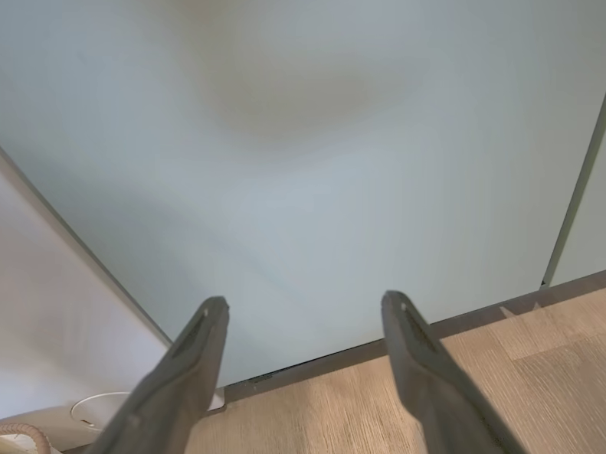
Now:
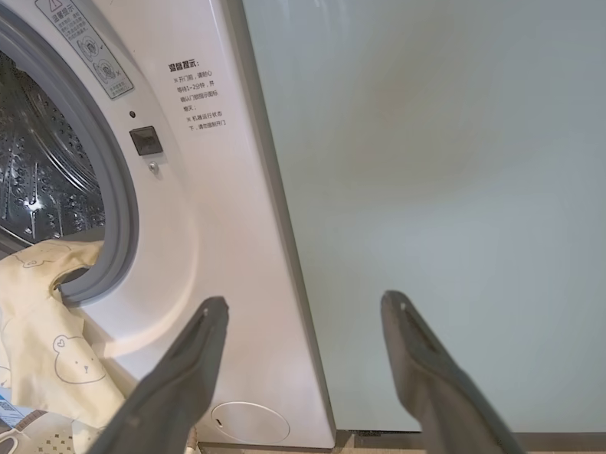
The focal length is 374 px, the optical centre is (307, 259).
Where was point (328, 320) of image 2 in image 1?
[141, 282]
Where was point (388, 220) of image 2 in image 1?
[146, 141]
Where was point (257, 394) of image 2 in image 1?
[110, 382]
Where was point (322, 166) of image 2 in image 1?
[18, 85]
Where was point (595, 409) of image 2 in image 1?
[454, 293]
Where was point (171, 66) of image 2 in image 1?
out of view
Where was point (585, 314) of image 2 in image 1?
[413, 202]
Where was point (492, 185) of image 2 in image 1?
[253, 67]
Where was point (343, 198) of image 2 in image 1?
[73, 125]
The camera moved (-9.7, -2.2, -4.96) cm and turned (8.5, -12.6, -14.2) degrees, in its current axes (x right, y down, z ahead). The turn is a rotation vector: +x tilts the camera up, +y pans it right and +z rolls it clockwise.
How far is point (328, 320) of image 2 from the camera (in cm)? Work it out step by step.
Same point in image 1: (141, 282)
Lens distortion: small
Corrected for the turn = (141, 282) rotated by (-8.5, 12.6, 14.2) degrees = (223, 305)
Shift in x = 223 − 328 = -105 px
Pixels from centre = 223 − 307 = -84 px
Depth = (focal length × move right − pixels from centre × move ahead) ÷ shift = (374 × (-9.7) − (-84) × (-4.96)) ÷ (-105) = (-3627.8 − 416.64) ÷ (-105) = -4044.44 ÷ (-105) = 38.5 cm
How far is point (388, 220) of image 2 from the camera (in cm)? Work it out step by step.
Same point in image 1: (146, 141)
Lens distortion: small
Corrected for the turn = (146, 141) rotated by (-8.5, 12.6, 14.2) degrees = (263, 182)
Shift in x = 263 − 388 = -125 px
Pixels from centre = 263 − 307 = -44 px
Depth = (focal length × move right − pixels from centre × move ahead) ÷ shift = (374 × (-9.7) − (-44) × (-4.96)) ÷ (-125) = (-3627.8 − 218.24) ÷ (-125) = -3846.04 ÷ (-125) = 30.8 cm
